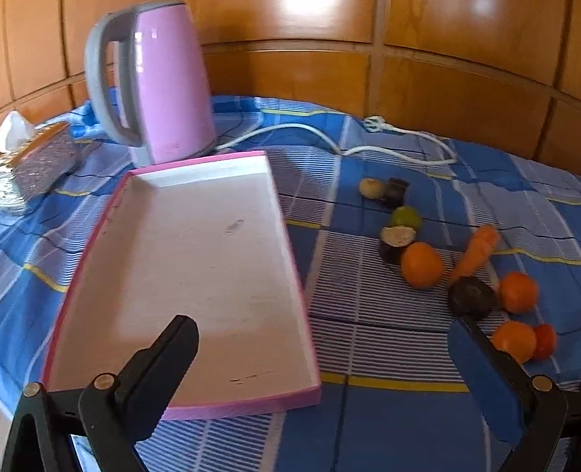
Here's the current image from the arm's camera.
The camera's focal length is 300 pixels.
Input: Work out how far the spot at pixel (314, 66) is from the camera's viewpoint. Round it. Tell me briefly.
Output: About 0.48 meters from the camera.
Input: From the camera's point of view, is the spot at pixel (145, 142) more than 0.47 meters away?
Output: no
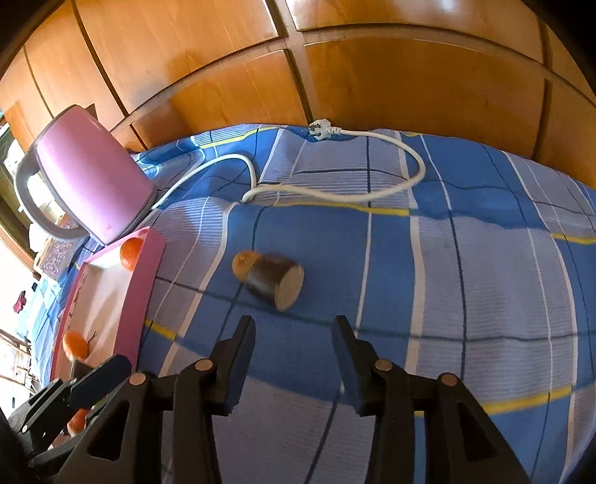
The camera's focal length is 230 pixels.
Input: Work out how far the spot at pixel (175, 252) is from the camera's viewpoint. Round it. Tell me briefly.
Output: About 0.23 meters from the camera.
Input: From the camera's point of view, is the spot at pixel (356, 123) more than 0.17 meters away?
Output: yes
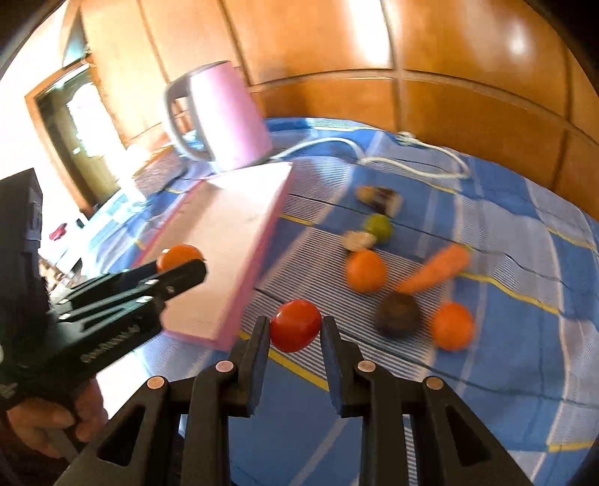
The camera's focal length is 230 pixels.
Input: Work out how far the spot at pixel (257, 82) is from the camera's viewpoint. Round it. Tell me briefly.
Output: About 0.46 meters from the camera.
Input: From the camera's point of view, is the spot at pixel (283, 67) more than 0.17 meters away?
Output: yes
